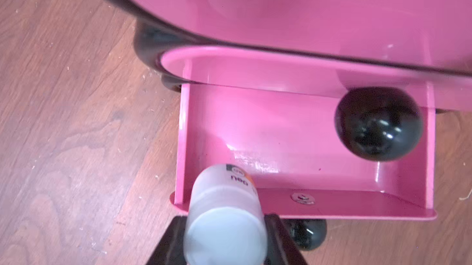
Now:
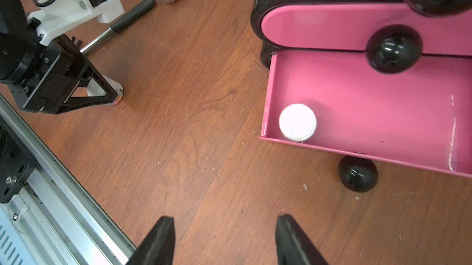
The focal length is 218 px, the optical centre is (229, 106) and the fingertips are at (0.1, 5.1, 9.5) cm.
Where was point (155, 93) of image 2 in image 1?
out of view
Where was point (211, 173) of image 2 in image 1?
[91, 250]
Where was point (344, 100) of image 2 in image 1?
[278, 131]
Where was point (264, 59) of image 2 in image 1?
[171, 85]
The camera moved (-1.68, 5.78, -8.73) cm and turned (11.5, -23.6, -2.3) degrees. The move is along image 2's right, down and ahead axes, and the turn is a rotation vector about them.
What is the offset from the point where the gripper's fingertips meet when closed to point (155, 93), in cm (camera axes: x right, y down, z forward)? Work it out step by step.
Same point in image 1: out of view, so can't triangulate
Depth by eye ≈ 30.4 cm
Right of the camera ≈ -10.2 cm
Down from the camera ≈ -1.6 cm
From the fingertips = (right, down, depth) - fingertips = (-10.2, -1.6, 30.4) - (0.1, 5.1, 9.5) = (-10.3, -6.7, 20.9) cm
Would closing now pinch that exact spot? no
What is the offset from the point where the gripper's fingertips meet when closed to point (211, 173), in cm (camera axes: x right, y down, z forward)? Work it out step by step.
Same point in image 1: (91, 250)
Lens distortion: small
With the camera's turn undone = (91, 250) rotated by (-11.5, 23.6, 2.3) degrees = (178, 286)
Shift in y = 286 - 173 = 113 px
Pixels from centre = 286 - 106 = 180 px
Depth = (focal length * move down - pixels from centre * move ahead) / shift = (218 * 5.78 - 180 * (-8.73)) / 113 = (1260.04 - (-1571.4)) / 113 = 2831.44 / 113 = 25.1 cm
Right of the camera ≈ -2.0 cm
Down from the camera ≈ 7.2 cm
From the fingertips = (right, down, depth) - fingertips = (-2.0, 7.2, 25.1) - (0.1, 5.1, 9.5) = (-2.1, 2.1, 15.6) cm
Would closing now pinch that exact spot? no
